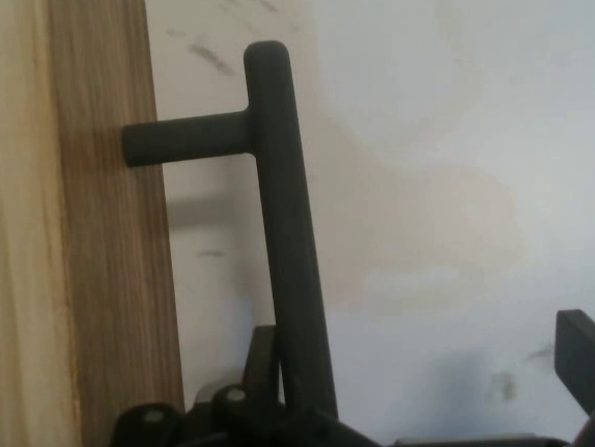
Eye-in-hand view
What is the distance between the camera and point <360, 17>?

27.8 cm

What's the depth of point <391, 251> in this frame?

25.8 cm

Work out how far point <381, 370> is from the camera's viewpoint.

24.9 cm

